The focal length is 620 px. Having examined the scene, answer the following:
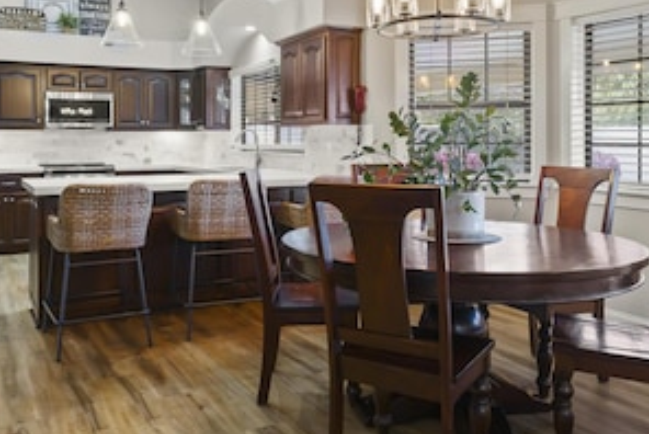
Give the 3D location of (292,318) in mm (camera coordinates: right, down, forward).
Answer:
(-150, 431, 2804)

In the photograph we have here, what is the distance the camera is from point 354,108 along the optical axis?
5.25m

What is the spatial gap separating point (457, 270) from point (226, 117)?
598 centimetres

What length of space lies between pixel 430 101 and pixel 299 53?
4.44ft

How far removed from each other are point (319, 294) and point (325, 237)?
0.82 metres

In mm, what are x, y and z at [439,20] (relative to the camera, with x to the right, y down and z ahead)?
(557, -972, 3010)

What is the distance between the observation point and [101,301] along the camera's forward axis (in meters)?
4.14

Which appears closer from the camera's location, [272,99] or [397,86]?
[397,86]

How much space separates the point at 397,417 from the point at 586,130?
271 centimetres

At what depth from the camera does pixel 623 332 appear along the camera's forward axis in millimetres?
2577

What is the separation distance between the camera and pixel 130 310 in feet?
13.9

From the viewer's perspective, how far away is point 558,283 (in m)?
2.16

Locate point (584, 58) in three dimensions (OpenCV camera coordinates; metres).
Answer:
(1.81, -1.14, 4.42)

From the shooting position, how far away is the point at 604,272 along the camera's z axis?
7.21 ft

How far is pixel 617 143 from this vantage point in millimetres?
4310

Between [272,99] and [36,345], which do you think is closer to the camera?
[36,345]

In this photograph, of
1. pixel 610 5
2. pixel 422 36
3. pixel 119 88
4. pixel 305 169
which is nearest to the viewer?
pixel 422 36

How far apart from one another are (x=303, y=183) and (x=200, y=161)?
12.3 ft

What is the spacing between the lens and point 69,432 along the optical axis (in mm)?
2638

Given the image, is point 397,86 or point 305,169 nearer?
point 397,86

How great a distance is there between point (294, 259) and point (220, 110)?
542cm

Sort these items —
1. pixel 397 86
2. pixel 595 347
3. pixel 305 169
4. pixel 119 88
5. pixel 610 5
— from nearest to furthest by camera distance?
pixel 595 347, pixel 610 5, pixel 397 86, pixel 305 169, pixel 119 88

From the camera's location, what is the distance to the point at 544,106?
456cm
